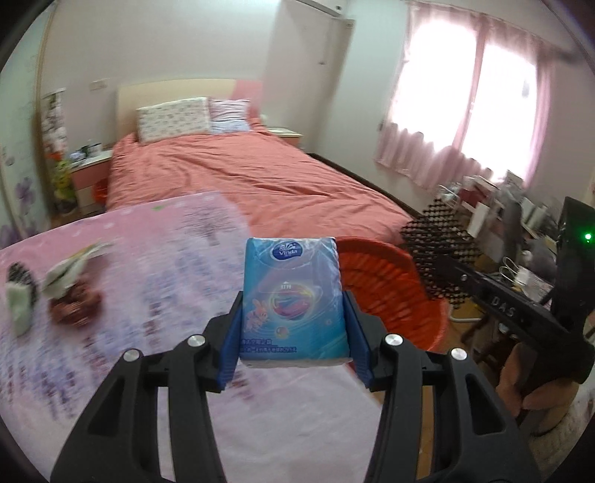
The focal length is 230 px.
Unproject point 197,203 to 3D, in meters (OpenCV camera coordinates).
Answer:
(-0.208, -0.082, 0.444)

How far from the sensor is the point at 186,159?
134.6 cm

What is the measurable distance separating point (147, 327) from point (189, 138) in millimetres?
1901

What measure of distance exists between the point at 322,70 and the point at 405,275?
10.120 feet

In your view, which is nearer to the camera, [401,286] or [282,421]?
[282,421]

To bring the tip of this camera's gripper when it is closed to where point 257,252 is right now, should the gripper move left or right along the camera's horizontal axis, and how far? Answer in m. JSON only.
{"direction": "left", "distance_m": 0.021}

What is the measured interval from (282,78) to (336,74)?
858 mm

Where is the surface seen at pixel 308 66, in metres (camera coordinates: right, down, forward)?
(0.155, -2.237, 2.268)

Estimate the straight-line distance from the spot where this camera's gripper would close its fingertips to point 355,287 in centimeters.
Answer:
41.7

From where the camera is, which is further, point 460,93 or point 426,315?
point 460,93

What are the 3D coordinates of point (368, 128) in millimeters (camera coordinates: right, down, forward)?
(895, -1406, 2479)

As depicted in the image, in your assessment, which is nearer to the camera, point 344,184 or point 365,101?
point 344,184

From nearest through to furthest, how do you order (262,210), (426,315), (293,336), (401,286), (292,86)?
(293,336) < (426,315) < (401,286) < (262,210) < (292,86)

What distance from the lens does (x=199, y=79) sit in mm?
1645

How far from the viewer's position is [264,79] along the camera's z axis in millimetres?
2095

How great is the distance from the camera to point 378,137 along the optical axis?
242.4 centimetres

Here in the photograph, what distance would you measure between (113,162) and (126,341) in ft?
5.436

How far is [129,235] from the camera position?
0.327 meters

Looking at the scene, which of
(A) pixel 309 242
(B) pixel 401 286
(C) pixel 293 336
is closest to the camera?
(C) pixel 293 336

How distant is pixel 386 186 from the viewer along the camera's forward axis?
8.380 feet

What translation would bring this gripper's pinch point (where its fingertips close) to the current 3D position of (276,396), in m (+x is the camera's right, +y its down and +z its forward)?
(-0.019, 0.121, 0.063)

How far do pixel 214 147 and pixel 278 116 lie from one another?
131.7cm

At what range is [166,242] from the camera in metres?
0.334

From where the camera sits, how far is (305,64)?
2.223 metres

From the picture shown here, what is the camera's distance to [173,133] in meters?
1.606

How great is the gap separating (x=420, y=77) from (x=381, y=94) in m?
0.578

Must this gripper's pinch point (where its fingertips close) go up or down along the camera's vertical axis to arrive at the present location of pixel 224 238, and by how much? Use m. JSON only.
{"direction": "up", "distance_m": 0.042}
